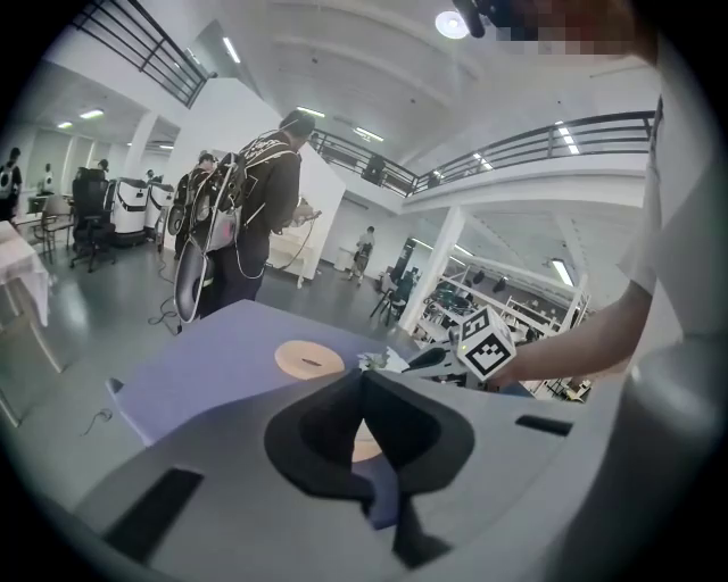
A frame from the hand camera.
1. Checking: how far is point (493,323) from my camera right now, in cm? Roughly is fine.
About 20 centimetres
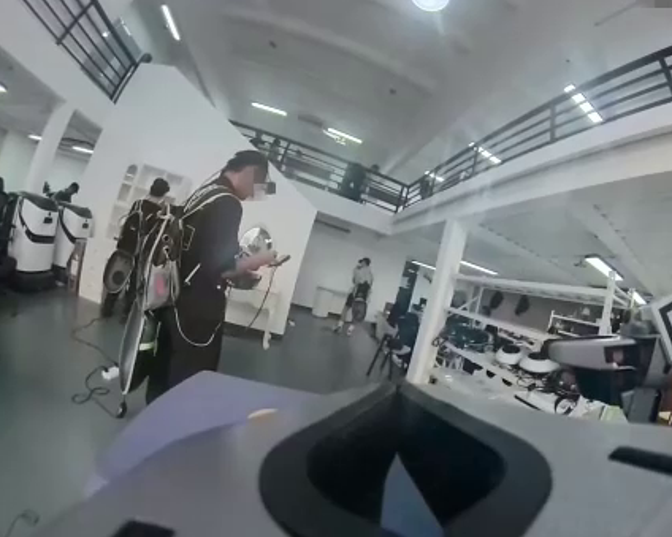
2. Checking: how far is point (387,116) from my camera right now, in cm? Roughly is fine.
About 580 centimetres
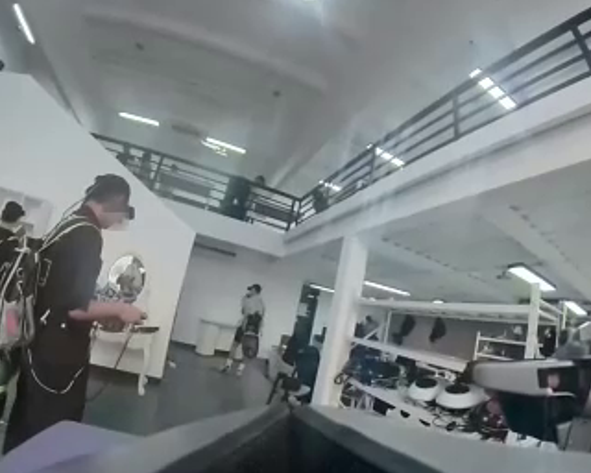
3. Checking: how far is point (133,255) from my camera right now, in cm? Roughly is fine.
About 311 centimetres
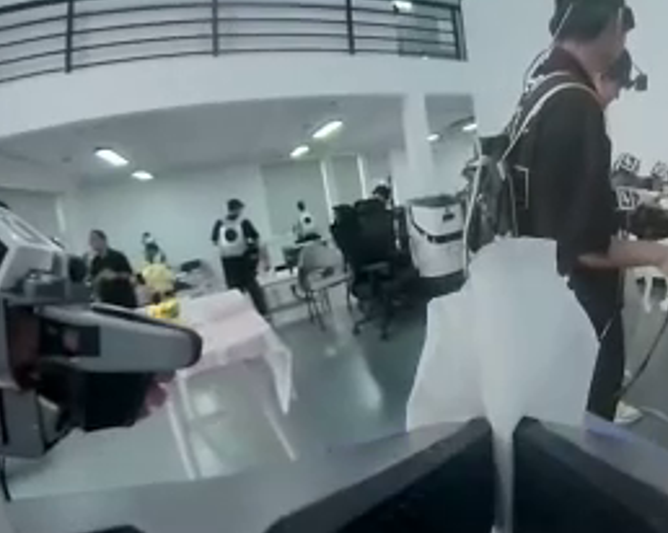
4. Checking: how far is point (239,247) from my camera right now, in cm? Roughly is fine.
About 477 centimetres
